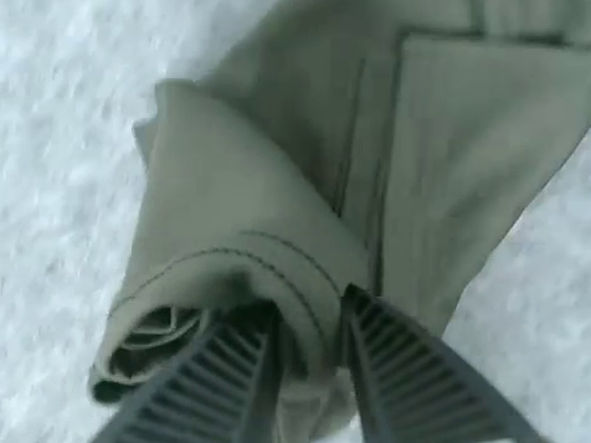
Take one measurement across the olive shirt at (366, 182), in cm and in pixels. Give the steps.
Real size ≈ 12.6 cm
Opposite edges: (214, 70), (481, 266)
Size in pixels = √((481 - 214)² + (266 - 70)²) = 331 px
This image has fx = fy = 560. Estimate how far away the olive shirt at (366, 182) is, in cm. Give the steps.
Depth = focal length · real size / size in pixels = 560 · 12.6 / 331 = 21.3 cm
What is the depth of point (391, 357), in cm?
10.4
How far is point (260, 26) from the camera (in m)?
0.21
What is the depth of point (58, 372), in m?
0.26
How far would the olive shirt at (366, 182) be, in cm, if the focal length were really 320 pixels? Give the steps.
Depth = focal length · real size / size in pixels = 320 · 12.6 / 331 = 12.2 cm
